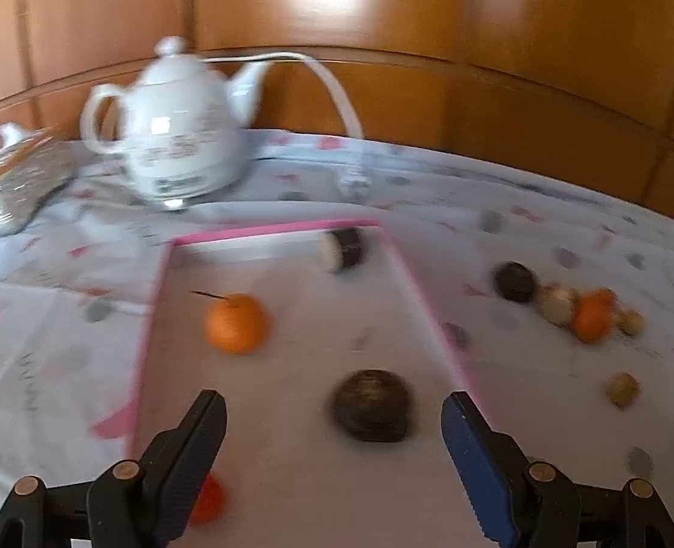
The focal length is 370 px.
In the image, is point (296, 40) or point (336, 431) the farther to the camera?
point (296, 40)

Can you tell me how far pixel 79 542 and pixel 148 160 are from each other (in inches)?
14.24

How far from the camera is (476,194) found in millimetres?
446

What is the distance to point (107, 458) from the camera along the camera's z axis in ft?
0.551

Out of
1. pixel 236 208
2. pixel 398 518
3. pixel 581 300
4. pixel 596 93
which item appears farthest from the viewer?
pixel 596 93

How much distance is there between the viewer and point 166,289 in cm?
25.9

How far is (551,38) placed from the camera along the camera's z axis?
36.9 centimetres

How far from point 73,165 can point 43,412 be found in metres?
0.460

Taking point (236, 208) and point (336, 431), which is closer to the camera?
point (336, 431)

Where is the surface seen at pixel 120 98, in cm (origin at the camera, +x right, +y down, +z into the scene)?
(-25.0, -20.9, 34.4)

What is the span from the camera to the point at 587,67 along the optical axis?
38.1cm

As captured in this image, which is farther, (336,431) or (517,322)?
(517,322)

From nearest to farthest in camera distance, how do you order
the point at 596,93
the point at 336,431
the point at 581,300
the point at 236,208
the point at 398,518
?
the point at 398,518 < the point at 336,431 < the point at 581,300 < the point at 236,208 < the point at 596,93

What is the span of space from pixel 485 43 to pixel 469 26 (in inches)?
1.25

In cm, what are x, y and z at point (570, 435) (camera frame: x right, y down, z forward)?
(15.9, 10.6, 19.7)

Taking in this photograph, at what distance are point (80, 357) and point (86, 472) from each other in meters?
0.098

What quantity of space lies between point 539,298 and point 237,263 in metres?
0.270

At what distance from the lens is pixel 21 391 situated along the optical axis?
0.631 ft

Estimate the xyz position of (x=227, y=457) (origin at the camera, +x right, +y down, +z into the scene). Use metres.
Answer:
(-0.060, 0.100, 0.179)

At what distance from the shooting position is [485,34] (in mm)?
390

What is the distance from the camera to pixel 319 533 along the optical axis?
150 mm

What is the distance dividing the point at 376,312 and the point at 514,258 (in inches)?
7.05

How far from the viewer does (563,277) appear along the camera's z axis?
33.9 cm
